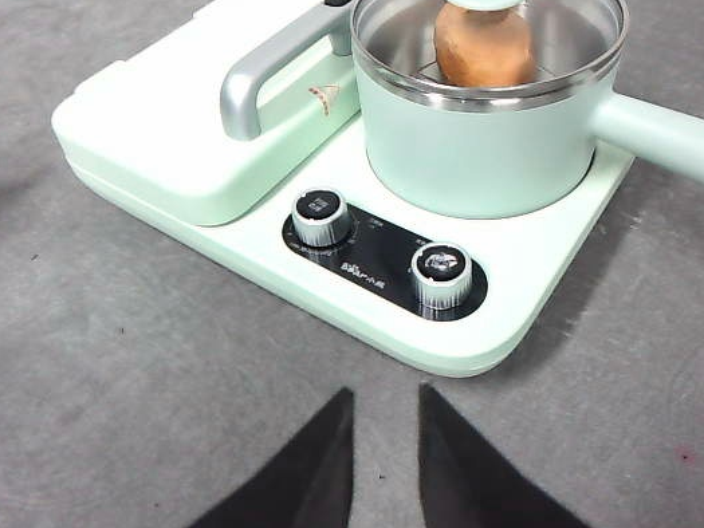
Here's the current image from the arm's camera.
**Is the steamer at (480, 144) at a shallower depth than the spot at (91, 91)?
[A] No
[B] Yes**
B

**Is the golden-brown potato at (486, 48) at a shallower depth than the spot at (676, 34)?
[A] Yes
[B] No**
A

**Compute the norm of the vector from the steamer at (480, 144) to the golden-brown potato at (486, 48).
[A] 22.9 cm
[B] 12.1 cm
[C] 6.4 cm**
C

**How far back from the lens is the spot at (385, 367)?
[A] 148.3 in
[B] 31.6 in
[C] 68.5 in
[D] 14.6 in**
D

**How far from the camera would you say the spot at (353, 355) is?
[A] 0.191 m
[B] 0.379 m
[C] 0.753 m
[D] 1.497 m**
B

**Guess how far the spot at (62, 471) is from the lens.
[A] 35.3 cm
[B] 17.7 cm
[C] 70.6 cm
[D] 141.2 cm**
A

